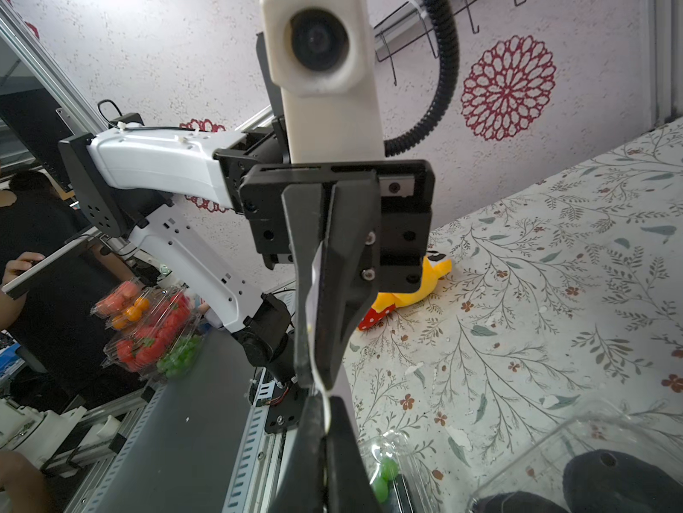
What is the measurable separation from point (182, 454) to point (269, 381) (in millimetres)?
193

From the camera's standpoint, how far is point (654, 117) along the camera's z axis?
59.0 centimetres

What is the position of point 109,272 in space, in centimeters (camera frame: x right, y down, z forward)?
(-72.4, 4.8, 85.1)

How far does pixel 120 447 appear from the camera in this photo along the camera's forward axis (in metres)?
0.619

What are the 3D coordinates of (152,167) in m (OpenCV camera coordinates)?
(-0.190, -0.083, 0.275)

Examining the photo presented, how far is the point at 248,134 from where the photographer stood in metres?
0.266

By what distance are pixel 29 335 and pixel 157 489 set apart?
2.086ft

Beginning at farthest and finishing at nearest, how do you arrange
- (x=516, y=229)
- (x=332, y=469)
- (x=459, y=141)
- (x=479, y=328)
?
(x=459, y=141) → (x=516, y=229) → (x=479, y=328) → (x=332, y=469)

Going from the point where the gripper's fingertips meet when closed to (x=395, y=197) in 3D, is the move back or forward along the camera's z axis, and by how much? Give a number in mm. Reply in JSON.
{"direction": "forward", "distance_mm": 59}

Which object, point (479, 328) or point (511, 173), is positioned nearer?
point (479, 328)

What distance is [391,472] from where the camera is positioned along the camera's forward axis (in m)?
0.281

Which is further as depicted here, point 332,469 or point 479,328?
point 479,328

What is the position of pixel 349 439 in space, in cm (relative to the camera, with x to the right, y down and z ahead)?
(0.2, 4.4, 7.5)

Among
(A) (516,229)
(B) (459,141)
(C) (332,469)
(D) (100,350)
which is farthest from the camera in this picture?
(D) (100,350)

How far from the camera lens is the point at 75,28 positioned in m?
0.531

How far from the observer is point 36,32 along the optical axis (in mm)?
534

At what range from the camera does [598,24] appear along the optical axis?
52.6 cm

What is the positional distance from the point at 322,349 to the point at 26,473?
105.3 centimetres

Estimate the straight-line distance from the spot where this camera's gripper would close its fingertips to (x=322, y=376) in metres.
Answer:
0.011

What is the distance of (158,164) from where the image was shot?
26.9 cm

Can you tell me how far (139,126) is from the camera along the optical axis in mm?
299

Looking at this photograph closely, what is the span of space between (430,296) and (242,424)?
0.387 meters

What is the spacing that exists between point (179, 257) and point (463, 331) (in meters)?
0.406

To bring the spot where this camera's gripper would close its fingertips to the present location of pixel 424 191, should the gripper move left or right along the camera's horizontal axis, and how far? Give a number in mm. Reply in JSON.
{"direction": "right", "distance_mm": 47}

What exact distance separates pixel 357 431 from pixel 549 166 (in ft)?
2.124

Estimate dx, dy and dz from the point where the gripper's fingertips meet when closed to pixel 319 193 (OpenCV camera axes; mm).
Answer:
(-5, -75, 32)

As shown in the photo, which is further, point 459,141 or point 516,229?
point 459,141
